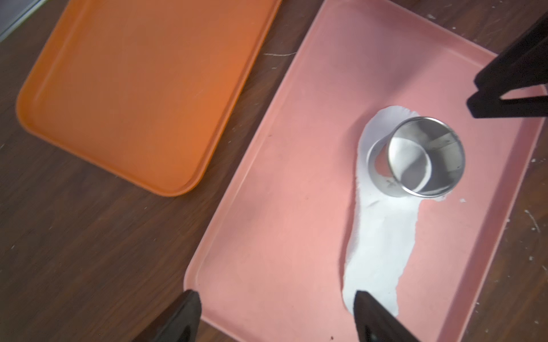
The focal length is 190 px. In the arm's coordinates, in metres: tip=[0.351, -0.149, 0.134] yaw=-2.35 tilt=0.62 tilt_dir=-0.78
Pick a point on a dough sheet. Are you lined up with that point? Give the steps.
Dough sheet: at (382, 251)
Where the gripper would land if lowered vertically: (273, 240)
Gap right in the image ≈ 0.114 m
Gap up in the image ≈ -0.010 m
Image right, in the arm's axes = (cos(yaw), sin(yaw)) = (cos(-2.35), sin(-2.35)) = (-0.703, -0.711)
Image up, in the arm's axes = (-sin(yaw), cos(yaw)) = (0.711, -0.703)
Move = gap right × image right + gap up × image up = 0.114 × (-0.703, -0.711) + (-0.010) × (0.711, -0.703) = (-0.087, -0.074) m
Goal = tip + move = (0.351, -0.149) + (-0.087, -0.074) = (0.264, -0.223) m
Distance to move = √((-0.087)² + (-0.074)²) = 0.114 m
Lined up (within 0.02 m)? 0.114 ≥ 0.02, so no
